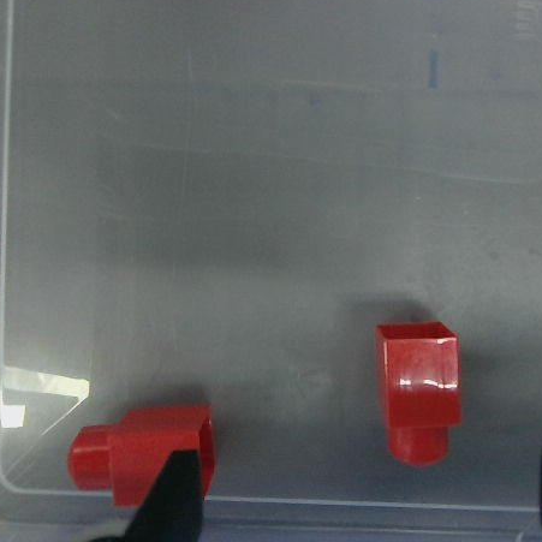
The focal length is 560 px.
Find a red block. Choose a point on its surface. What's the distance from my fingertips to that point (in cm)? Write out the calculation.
Where the fingertips would meet: pixel (372, 455), depth ~ 16.0 cm
Red block: pixel (418, 355), depth ~ 22.8 cm
Ahead = object depth - fingertip depth = 22.8 - 16.0 = 6.8 cm
Right of the fingertips ~ 2.4 cm
Down from the fingertips ~ -1.7 cm
Total distance = sqrt(ahead**2 + right**2 + down**2) = sqrt(6.8**2 + 2.4**2 + (-1.7)**2) = 7.4 cm
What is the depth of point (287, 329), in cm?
26.1
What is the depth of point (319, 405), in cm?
26.4
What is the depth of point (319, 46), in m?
0.253
